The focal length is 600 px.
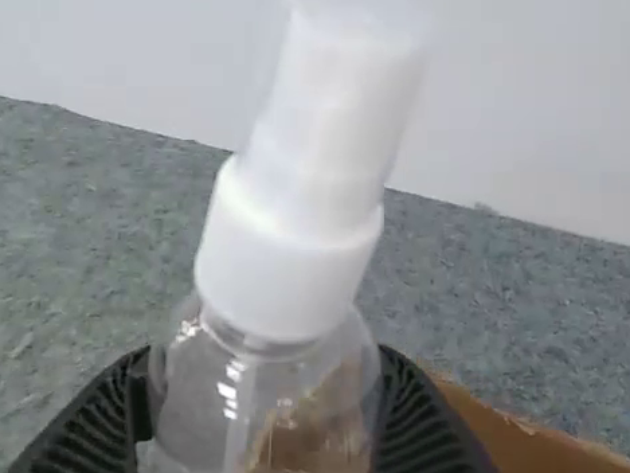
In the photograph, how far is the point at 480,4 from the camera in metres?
0.411

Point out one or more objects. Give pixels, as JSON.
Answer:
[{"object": "clear bottle", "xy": [265, 430]}]

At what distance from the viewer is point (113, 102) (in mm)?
532

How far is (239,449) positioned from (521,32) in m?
0.385

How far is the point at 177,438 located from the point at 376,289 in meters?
0.315

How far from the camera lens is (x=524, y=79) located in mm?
438

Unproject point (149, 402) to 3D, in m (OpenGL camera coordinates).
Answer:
(-0.031, -0.031, -0.111)

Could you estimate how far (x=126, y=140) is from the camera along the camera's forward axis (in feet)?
1.645

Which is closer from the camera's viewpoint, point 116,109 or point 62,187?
point 62,187

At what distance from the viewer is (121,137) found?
0.504 metres

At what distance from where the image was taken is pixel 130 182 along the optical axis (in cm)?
46.5

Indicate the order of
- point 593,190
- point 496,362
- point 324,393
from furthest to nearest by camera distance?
point 593,190 → point 496,362 → point 324,393

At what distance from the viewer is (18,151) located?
47.4 cm

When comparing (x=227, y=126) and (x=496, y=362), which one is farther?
(x=227, y=126)

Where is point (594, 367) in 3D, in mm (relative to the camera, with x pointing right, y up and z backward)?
(173, -81, -386)

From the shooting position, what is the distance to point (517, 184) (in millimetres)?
492

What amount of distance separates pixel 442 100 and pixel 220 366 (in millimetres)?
397

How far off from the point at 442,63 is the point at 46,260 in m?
0.310
